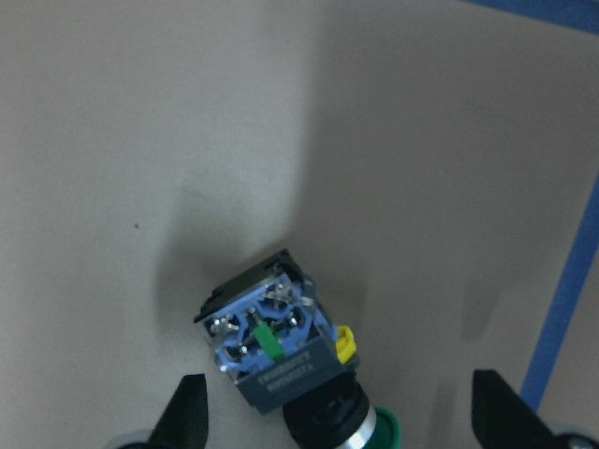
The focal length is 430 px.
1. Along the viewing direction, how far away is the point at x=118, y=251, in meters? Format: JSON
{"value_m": 0.155}
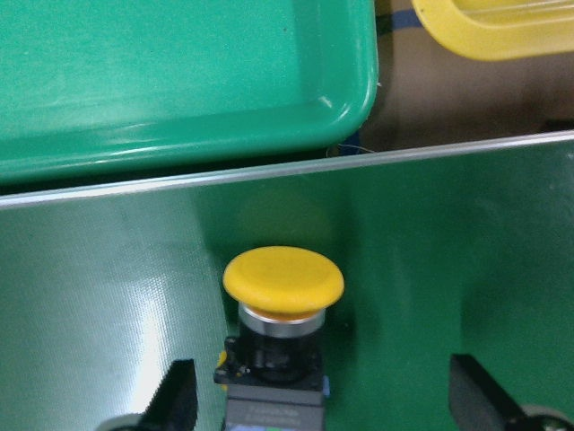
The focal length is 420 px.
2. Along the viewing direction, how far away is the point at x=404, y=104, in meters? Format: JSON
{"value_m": 0.207}
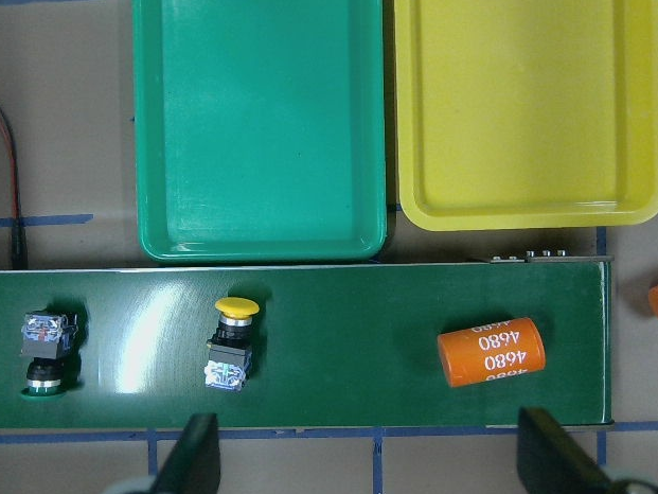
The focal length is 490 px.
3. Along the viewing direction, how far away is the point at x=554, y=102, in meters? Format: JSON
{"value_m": 0.507}
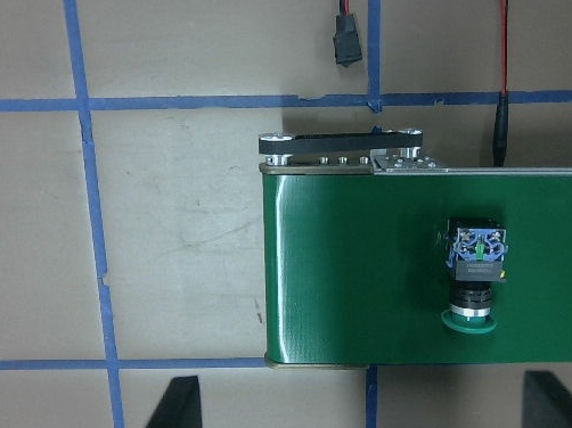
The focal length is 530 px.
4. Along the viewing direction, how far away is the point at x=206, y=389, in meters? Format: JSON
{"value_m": 0.507}
